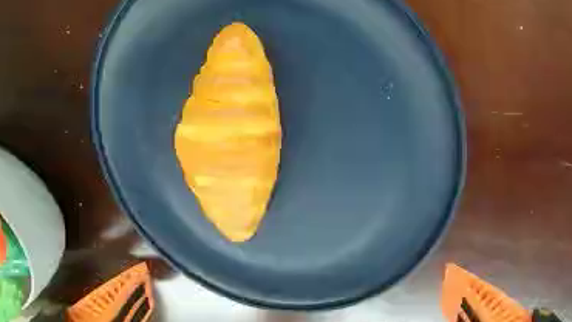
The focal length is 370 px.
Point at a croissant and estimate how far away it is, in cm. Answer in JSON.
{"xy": [228, 132], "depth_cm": 21.1}
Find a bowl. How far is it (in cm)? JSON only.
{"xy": [11, 186], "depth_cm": 27.6}
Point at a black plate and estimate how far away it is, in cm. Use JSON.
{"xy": [371, 119], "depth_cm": 22.5}
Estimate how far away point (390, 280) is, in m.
0.26
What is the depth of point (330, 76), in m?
0.22
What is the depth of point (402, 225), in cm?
24.8
